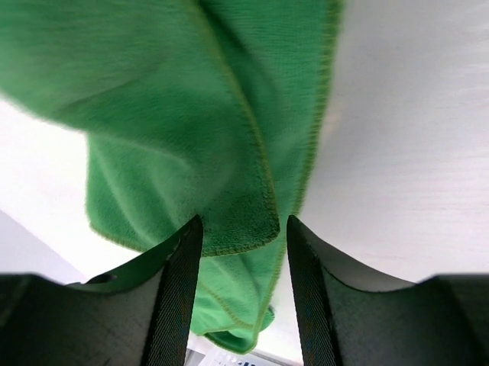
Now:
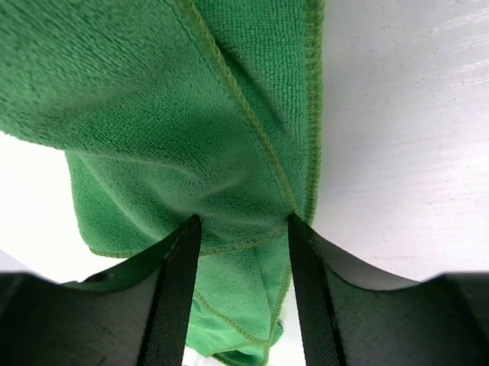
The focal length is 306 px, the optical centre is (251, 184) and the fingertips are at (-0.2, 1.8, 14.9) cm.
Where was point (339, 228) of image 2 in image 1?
[334, 225]
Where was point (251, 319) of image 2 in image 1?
[238, 300]
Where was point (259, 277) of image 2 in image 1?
[250, 263]
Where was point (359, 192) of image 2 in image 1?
[356, 191]
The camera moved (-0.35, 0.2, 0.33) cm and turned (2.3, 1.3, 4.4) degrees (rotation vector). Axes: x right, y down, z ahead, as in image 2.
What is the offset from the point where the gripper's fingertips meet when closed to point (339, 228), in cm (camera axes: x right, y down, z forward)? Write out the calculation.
In image 1: (334, 225)
Lens distortion: small
Without the rotation = (334, 225) rotated by (-2.3, -1.3, -4.4) degrees = (330, 231)
Parallax in x = 330 - 339 = -9 px, too small to triangulate
Depth ≈ 15.5 cm
Right of the camera = (x - centre x) × depth / focal length = (339 - 251) × 15.5 / 306 = 4.5 cm
Down from the camera = (y - centre y) × depth / focal length = (228 - 184) × 15.5 / 306 = 2.2 cm
From the fingertips = (right, down, depth) - fingertips = (4.5, 2.2, 15.5) - (-0.2, 1.8, 14.9) = (4.7, 0.4, 0.6) cm
If I closed now, would that point be between the fingertips? maybe
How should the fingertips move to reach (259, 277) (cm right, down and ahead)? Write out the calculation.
In image 1: (250, 263)
Lens distortion: small
Without the rotation = (250, 263) rotated by (-2.3, -1.3, -4.4) degrees = (250, 276)
Parallax in x = 250 - 259 = -9 px, too small to triangulate
Depth ≈ 17.6 cm
Right of the camera = (x - centre x) × depth / focal length = (259 - 251) × 17.6 / 306 = 0.5 cm
Down from the camera = (y - centre y) × depth / focal length = (277 - 184) × 17.6 / 306 = 5.3 cm
From the fingertips = (right, down, depth) - fingertips = (0.5, 5.3, 17.6) - (-0.2, 1.8, 14.9) = (0.7, 3.5, 2.7) cm
If I closed now, would that point be between the fingertips? no
